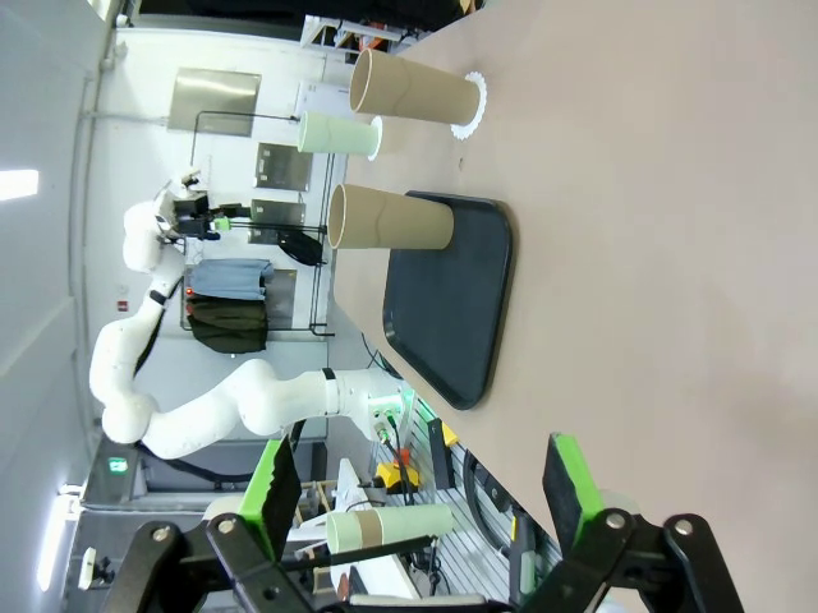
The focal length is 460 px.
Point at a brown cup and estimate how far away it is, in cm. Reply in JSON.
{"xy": [367, 217], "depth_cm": 55.9}
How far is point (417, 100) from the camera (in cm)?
53.6
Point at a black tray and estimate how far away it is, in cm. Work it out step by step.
Position in the image: (444, 299)
Edges: (430, 384), (460, 197)
Apparent span = sqrt((460 - 430)^2 + (384 - 197)^2) = 189 px
True span ≈ 26.3 cm
Distance from the camera = focal length * true span / apparent span = 460 * 26.3 / 189 = 64.0 cm
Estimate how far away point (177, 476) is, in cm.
458.8
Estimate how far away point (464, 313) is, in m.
0.591
